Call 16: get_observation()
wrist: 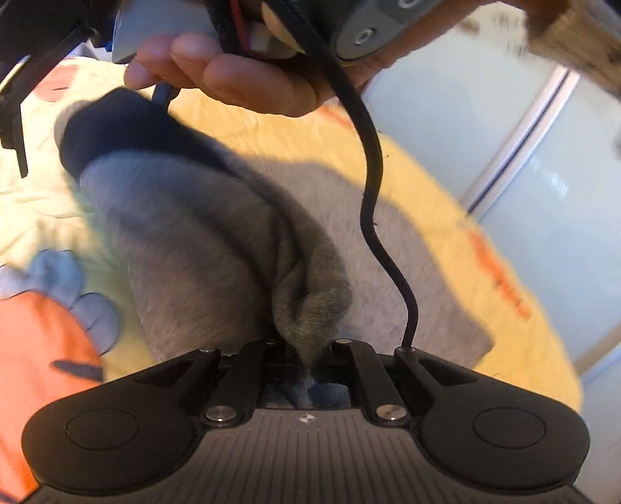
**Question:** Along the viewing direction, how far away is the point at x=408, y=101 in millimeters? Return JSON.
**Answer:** {"value_mm": 1080}

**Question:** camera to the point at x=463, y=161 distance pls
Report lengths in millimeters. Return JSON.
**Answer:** {"value_mm": 1026}

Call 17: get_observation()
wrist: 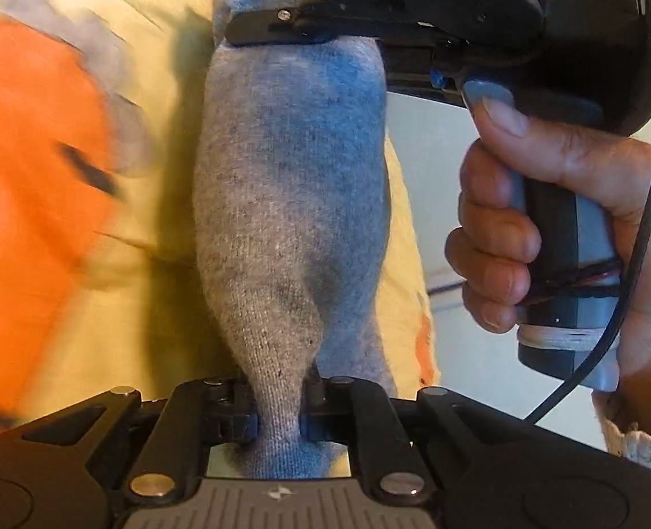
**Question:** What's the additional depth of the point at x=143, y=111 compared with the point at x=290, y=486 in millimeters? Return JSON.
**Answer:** {"value_mm": 81}

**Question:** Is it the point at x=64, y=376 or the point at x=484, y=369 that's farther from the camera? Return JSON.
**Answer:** {"value": "point at x=484, y=369"}

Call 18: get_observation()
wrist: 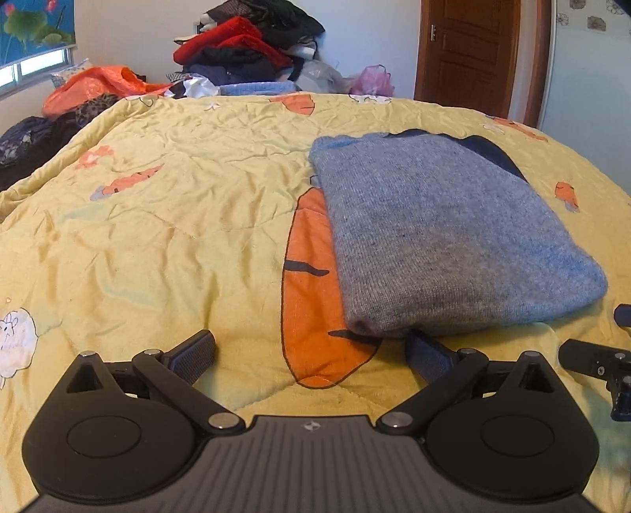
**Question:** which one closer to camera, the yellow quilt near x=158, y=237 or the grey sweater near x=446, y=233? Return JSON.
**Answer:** {"value": "grey sweater"}

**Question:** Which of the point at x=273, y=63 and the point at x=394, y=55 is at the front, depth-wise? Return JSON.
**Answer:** {"value": "point at x=273, y=63"}

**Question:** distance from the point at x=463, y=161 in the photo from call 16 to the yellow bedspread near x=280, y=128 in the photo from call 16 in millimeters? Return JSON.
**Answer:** {"value_mm": 955}

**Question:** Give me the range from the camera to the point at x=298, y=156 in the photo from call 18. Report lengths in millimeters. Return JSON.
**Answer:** {"value_mm": 326}

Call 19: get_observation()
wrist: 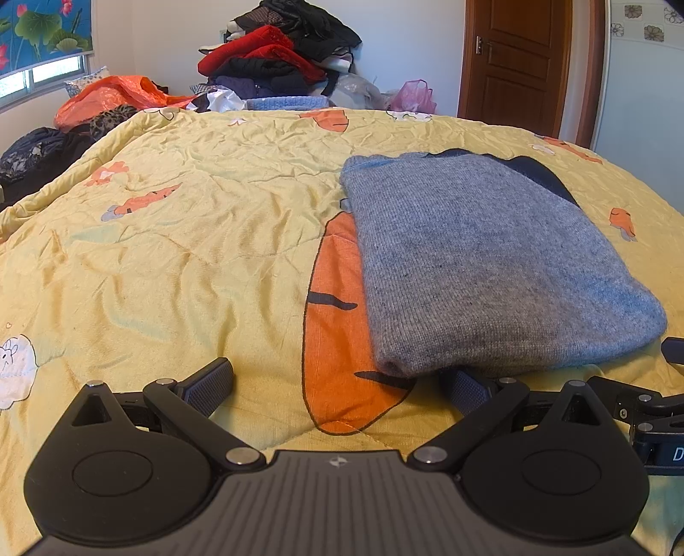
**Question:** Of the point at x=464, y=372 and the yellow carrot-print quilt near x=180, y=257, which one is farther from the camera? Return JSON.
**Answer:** {"value": "yellow carrot-print quilt near x=180, y=257"}

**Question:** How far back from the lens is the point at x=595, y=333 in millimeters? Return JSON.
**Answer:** {"value_mm": 132}

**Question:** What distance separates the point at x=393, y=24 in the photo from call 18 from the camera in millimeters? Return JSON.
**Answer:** {"value_mm": 1612}

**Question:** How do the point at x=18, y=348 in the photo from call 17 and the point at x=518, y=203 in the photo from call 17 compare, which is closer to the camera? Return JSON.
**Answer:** {"value": "point at x=18, y=348 in the photo from call 17"}

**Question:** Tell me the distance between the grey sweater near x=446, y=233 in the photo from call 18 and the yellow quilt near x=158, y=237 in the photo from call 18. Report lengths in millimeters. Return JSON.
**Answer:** {"value_mm": 202}

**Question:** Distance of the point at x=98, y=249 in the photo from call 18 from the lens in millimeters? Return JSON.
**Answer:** {"value_mm": 196}

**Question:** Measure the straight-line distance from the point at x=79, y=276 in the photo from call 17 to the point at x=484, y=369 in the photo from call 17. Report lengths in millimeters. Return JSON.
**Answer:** {"value_mm": 1831}

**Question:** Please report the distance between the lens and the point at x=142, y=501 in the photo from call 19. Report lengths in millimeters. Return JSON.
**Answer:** {"value_mm": 41}

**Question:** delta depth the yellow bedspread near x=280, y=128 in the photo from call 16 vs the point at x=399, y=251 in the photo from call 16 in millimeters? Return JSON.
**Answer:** {"value_mm": 99}

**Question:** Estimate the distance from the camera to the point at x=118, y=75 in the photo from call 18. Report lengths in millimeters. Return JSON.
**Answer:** {"value_mm": 628}

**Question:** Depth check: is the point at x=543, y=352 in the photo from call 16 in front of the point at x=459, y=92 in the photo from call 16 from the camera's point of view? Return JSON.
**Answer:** {"value": true}

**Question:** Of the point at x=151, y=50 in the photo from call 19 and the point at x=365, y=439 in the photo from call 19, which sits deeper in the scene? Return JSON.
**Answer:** {"value": "point at x=151, y=50 in the photo from call 19"}

